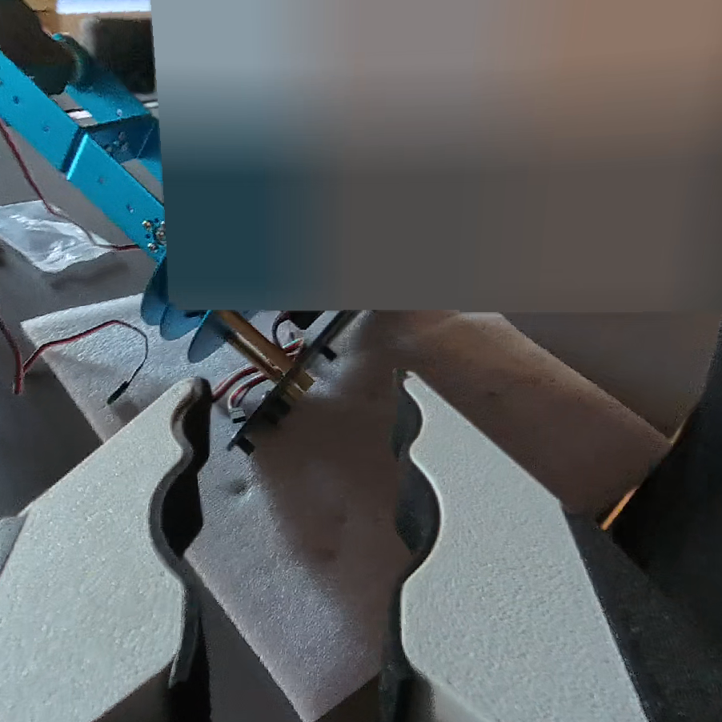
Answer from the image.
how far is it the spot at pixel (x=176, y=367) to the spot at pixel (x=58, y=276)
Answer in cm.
It's about 12 cm.
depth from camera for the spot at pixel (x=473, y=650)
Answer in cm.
The spot at pixel (x=473, y=650) sits about 7 cm away.
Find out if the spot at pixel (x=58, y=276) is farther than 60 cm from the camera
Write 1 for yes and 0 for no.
0
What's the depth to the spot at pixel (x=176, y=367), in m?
I'd say 0.37 m.
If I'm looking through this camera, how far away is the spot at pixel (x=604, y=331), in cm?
It's roughly 54 cm from the lens.
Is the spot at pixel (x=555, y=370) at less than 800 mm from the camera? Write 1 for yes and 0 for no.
1
